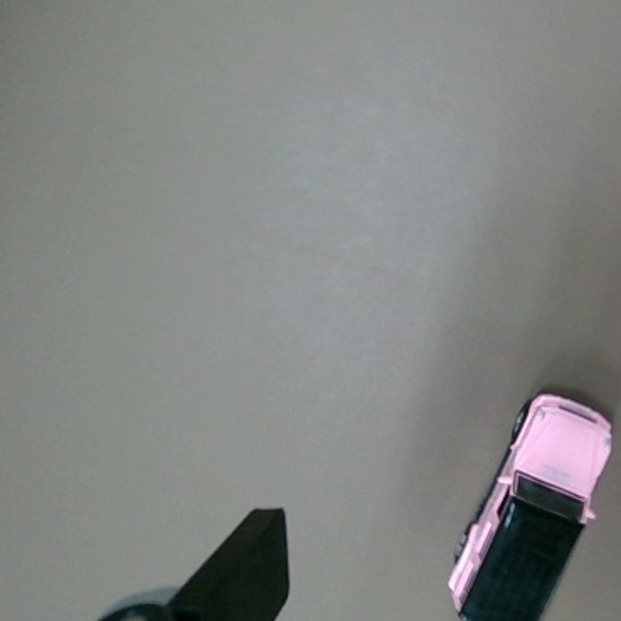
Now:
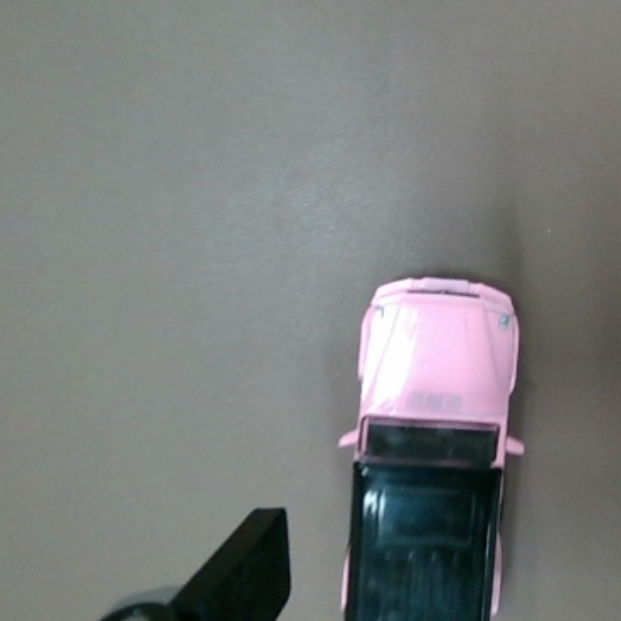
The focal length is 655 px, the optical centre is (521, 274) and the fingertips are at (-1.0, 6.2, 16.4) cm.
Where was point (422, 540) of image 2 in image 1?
[528, 549]
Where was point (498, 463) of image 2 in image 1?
[583, 522]
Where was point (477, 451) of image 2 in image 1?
[571, 510]
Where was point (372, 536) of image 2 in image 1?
[503, 538]
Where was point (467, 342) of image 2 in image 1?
[583, 446]
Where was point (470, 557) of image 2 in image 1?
[552, 567]
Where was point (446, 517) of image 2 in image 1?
[546, 542]
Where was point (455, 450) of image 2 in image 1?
[560, 506]
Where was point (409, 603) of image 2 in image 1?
[510, 580]
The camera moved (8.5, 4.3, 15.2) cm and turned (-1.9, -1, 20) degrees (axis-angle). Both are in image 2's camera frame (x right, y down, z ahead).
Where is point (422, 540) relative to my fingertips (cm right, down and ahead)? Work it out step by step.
Match in image 1: (528, 549)
Lens distortion: small
Corrected for the turn = (528, 549) rotated by (1.9, 1, -20) degrees = (628, 504)
Parallax in x = 628 - 422 = 206 px
Pixels from centre = 628 - 521 = 107 px
Depth = (focal length * move right - pixels from centre * move ahead) / parallax = (655 * 8.5 - 107 * 15.2) / 206 = (5567.5 - 1626.4) / 206 = 3941.1 / 206 = 19.1 cm
Right of the camera = (x - centre x) * depth / focal length = (422 - 521) * 19.1 / 655 = -2.9 cm
Down from the camera = (y - centre y) * depth / focal length = (540 - 274) * 19.1 / 655 = 7.8 cm
Offset = (right, down, depth) - fingertips = (-2.9, 7.8, 19.1) - (-1.0, 6.2, 16.4) = (-1.9, 1.6, 2.7) cm
Between the fingers? no
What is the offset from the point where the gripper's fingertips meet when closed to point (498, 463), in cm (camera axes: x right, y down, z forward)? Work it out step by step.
Match in image 1: (583, 522)
Lens distortion: small
Corrected for the turn = (583, 522) rotated by (1.9, 1, -20) degrees = (670, 461)
Parallax in x = 670 - 498 = 172 px
Pixels from centre = 670 - 521 = 149 px
Depth = (focal length * move right - pixels from centre * move ahead) / parallax = (655 * 8.5 - 149 * 15.2) / 172 = (5567.5 - 2264.8) / 172 = 3302.7 / 172 = 19.2 cm
Right of the camera = (x - centre x) * depth / focal length = (498 - 521) * 19.2 / 655 = -0.7 cm
Down from the camera = (y - centre y) * depth / focal length = (463 - 274) * 19.2 / 655 = 5.5 cm
Offset = (right, down, depth) - fingertips = (-0.7, 5.5, 19.2) - (-1.0, 6.2, 16.4) = (0.3, -0.7, 2.8) cm
Between the fingers? no
